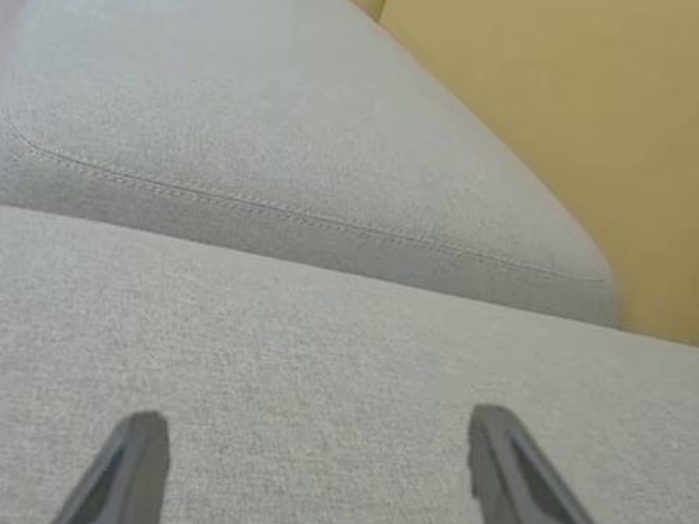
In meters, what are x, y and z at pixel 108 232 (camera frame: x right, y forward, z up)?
(-0.117, 0.372, 0.014)

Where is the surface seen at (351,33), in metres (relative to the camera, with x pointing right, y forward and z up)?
(0.001, 1.102, 0.311)

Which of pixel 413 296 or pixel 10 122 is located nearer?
pixel 413 296

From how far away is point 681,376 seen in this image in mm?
423

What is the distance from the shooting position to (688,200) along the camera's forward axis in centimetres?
71.1

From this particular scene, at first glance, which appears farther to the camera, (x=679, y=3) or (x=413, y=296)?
(x=679, y=3)

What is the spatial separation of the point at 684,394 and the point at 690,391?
11 millimetres

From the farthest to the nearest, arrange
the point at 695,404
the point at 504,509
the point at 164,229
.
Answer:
the point at 164,229, the point at 695,404, the point at 504,509

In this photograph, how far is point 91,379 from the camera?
0.808ft

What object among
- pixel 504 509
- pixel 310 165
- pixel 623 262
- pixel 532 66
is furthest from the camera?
pixel 532 66

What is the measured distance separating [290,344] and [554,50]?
2.528ft

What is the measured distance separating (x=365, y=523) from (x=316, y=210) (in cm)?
36.7

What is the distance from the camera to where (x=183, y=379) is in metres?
0.263

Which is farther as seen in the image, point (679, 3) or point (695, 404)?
point (679, 3)

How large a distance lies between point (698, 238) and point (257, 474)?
57.8cm

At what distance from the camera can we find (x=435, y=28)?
51.77 inches

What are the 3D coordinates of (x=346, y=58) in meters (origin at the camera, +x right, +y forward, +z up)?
(-0.004, 0.900, 0.227)

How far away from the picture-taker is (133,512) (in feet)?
0.278

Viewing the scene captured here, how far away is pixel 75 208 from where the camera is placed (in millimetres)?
510

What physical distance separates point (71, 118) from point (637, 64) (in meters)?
0.570

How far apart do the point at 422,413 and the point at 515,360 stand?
91 millimetres

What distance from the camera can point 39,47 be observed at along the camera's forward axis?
656 millimetres

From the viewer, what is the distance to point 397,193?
0.620m
